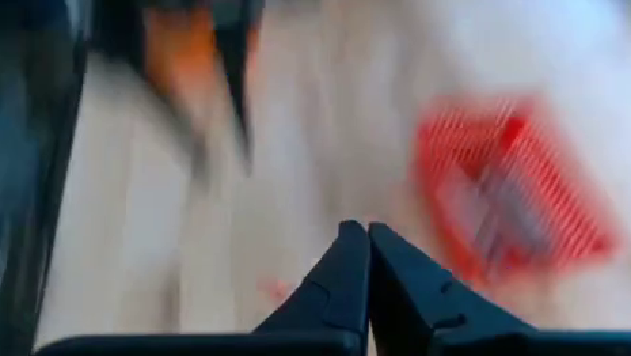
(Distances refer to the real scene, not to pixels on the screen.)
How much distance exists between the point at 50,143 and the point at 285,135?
0.663 feet

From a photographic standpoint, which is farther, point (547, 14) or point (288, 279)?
point (547, 14)

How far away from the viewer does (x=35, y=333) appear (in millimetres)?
296

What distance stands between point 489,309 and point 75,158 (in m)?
0.387

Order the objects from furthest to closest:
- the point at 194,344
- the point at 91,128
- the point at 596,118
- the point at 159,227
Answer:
the point at 596,118
the point at 91,128
the point at 159,227
the point at 194,344

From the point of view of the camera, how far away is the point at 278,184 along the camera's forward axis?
1.215 feet

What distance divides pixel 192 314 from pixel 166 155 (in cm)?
14.2

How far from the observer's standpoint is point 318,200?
36.3 cm

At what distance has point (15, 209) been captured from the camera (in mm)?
306

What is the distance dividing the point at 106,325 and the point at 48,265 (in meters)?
0.066

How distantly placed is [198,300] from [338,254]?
10.02 inches

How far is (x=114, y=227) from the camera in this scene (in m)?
0.341

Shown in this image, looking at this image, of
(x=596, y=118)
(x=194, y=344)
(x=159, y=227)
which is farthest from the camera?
(x=596, y=118)

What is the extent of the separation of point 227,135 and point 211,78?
0.250ft

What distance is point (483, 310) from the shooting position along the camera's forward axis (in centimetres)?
6.3

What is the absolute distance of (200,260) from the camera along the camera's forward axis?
12.98 inches

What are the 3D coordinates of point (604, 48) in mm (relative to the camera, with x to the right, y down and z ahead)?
(339, -152, 495)

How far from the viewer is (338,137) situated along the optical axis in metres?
0.401

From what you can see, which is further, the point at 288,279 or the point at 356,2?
the point at 356,2

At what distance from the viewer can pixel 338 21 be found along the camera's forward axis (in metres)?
0.497

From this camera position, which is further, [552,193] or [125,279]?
[552,193]

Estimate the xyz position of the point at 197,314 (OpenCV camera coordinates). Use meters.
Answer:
(-0.081, 0.094, 0.307)

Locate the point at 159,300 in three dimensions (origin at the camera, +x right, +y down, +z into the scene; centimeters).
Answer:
(-10.9, 8.6, 31.2)
